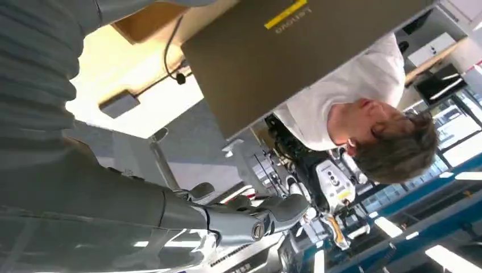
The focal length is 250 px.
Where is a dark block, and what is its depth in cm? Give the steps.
Pixel: (118, 103)
Endpoints: (104, 113), (135, 95)
Size in pixels = √((135 − 104)² + (113 − 95)²) = 36 px
True size ≈ 7.4 cm
Distance = focal length × true size / size in pixels = 250 × 7.4 / 36 = 51.4 cm
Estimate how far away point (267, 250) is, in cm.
575.7
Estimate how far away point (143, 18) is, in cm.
26.2
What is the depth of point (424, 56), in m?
2.29
